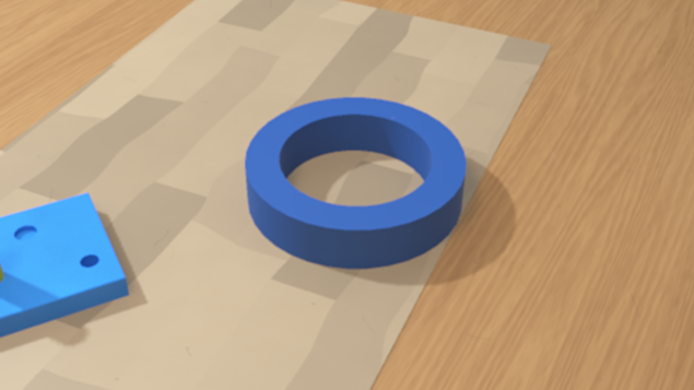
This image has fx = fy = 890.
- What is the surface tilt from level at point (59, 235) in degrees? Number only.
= 0
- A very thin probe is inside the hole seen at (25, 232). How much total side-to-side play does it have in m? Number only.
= 0.010
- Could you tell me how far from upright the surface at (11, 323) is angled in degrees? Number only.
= 0
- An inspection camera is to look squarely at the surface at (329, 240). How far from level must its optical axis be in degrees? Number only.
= 0
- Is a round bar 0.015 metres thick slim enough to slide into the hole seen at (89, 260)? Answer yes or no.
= no
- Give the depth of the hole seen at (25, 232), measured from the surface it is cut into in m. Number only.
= 0.003
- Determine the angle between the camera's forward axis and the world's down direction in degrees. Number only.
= 51
